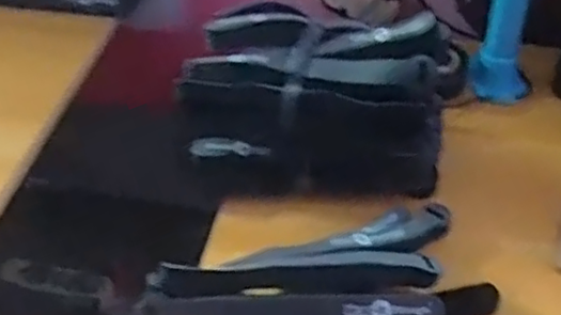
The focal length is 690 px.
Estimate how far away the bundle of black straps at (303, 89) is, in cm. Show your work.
Endpoints: (178, 77), (458, 90)
Actual span ≈ 23.2 cm
Apparent span = sqrt((458 - 178)^2 + (90 - 77)^2) = 280 px
Depth = focal length * actual span / apparent span = 690 * 23.2 / 280 = 57.2 cm
